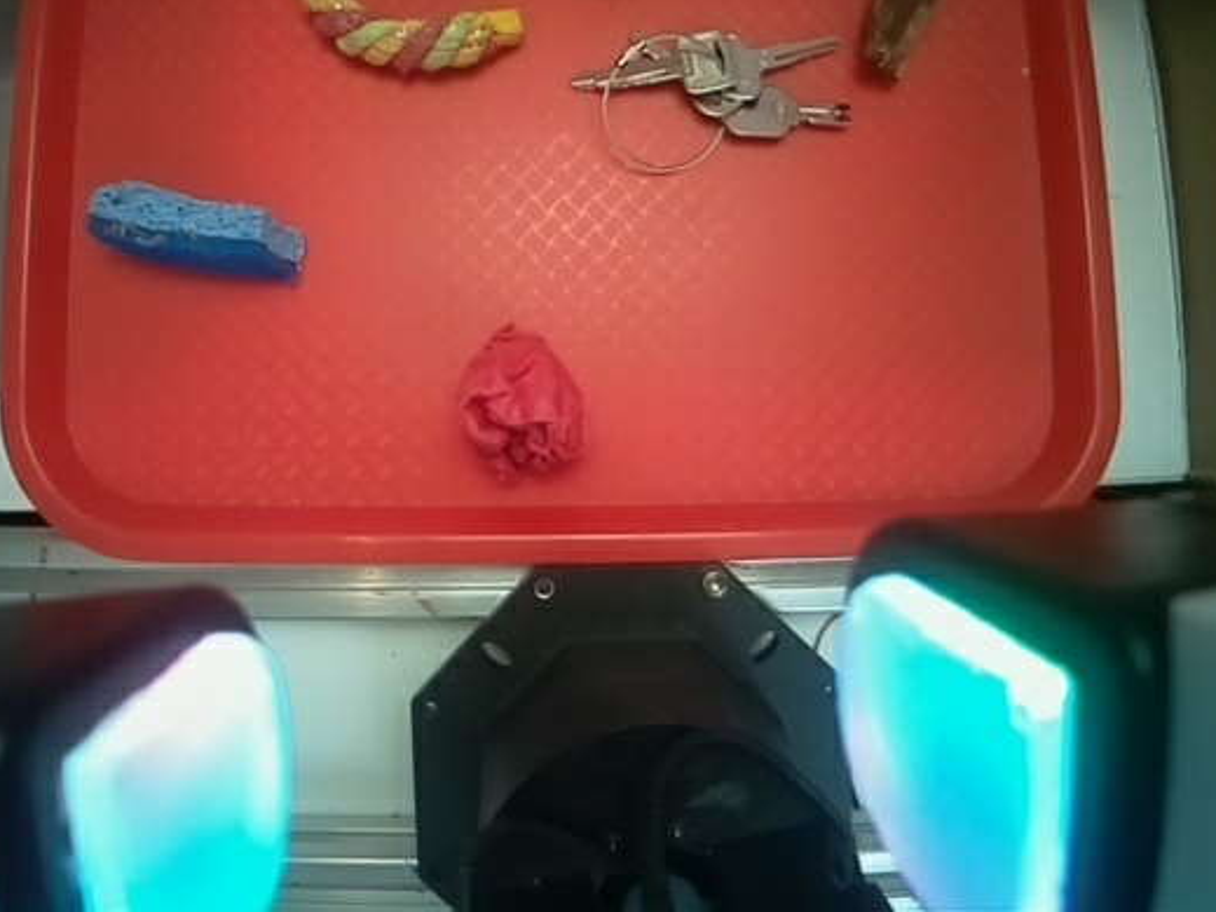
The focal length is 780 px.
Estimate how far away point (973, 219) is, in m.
0.289
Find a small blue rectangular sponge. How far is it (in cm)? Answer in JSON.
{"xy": [195, 230], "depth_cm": 25.4}
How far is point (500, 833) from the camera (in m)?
0.194
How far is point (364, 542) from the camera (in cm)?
26.7
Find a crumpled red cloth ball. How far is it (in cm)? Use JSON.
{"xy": [523, 402], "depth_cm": 24.0}
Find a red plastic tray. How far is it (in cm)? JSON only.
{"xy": [565, 533], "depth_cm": 26.9}
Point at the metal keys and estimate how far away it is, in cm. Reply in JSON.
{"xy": [715, 78], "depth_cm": 28.4}
